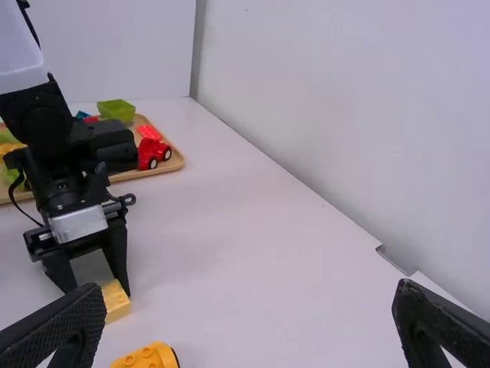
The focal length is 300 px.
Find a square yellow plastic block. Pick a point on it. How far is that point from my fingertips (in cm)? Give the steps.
Where the fingertips would meet: at (248, 297), depth ≈ 9.5 cm
Square yellow plastic block: at (118, 304), depth ≈ 32.1 cm
Forward = object depth − fingertip depth = 32.1 − 9.5 = 22.6 cm
Right of the fingertips ≈ -13.8 cm
Down from the fingertips ≈ 9.1 cm
Total distance = √(forward² + right² + down²) = √(22.6² + (-13.8)² + 9.1²) = 28.0 cm
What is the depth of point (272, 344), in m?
0.333
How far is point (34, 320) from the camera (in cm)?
6.9
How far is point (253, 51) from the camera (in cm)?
71.5
